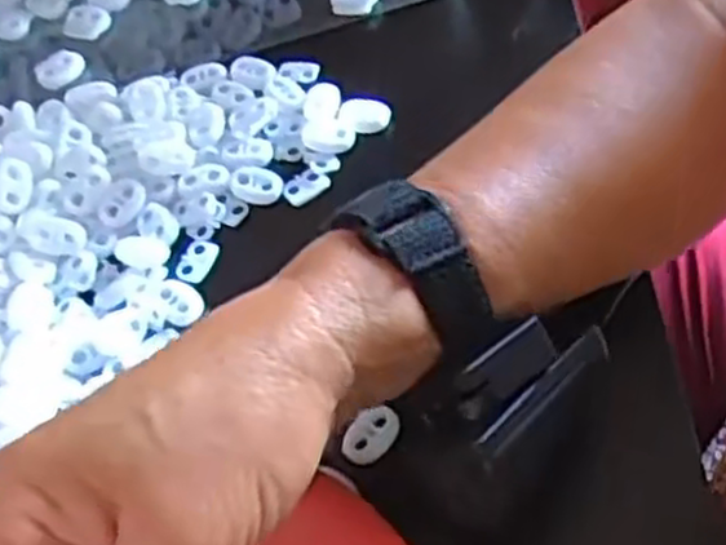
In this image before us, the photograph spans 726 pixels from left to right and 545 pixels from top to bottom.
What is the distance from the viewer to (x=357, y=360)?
0.873ft

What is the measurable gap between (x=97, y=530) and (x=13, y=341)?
14.8 cm

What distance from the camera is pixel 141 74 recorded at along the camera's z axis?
1.468 ft

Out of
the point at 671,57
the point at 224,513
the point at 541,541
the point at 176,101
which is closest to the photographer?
the point at 224,513

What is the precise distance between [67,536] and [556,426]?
0.208 m

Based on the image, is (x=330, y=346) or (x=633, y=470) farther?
(x=633, y=470)

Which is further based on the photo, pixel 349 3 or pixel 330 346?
pixel 349 3

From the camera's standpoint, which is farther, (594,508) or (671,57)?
(594,508)

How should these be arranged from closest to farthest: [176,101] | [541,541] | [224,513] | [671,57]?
1. [224,513]
2. [671,57]
3. [541,541]
4. [176,101]

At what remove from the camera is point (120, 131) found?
421 mm

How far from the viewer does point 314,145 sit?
40.9cm

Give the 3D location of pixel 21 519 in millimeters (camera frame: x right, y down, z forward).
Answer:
(-81, 58, 237)

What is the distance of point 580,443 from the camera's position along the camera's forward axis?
386 mm

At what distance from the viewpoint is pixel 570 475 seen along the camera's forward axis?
386 millimetres

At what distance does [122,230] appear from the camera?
0.405m

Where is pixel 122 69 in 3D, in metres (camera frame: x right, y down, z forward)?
(-0.112, -0.095, 0.451)

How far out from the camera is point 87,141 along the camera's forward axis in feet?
1.376

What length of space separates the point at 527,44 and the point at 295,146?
120mm

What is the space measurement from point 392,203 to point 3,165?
19.7 cm

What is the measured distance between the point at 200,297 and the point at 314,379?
0.467 feet

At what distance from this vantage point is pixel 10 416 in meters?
0.354

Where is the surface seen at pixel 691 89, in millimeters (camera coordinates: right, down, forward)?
(105, -58, 297)

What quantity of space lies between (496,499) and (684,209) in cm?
14.1
